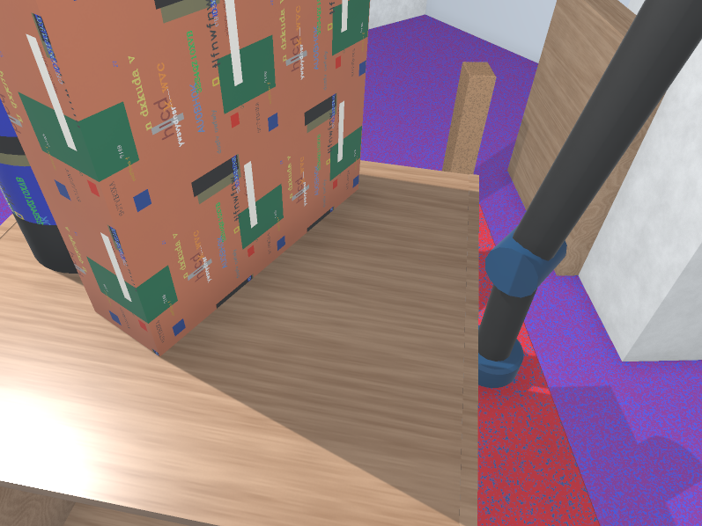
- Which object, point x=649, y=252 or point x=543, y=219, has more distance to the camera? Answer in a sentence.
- In terms of distance to the camera, between point x=649, y=252 and point x=543, y=219 the larger belongs to point x=649, y=252.
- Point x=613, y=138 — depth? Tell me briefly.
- The range from the camera to point x=613, y=138 is 15.3 in.
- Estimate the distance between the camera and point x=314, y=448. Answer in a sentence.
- From the viewpoint of this photo, point x=314, y=448 is 10.2 in away.
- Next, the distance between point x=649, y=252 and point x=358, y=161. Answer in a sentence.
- Measured in 3D, the distance from point x=649, y=252 to point x=358, y=161 is 48.8 in.
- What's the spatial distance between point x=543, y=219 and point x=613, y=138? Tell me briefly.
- From point x=543, y=219 to point x=613, y=138 it is 3.7 in.
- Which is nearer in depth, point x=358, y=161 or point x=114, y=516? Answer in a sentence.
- Measured from the camera, the closer of point x=358, y=161 and point x=114, y=516 is point x=358, y=161.
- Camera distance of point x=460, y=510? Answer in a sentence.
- From the viewpoint of this photo, point x=460, y=510 is 9.5 in away.
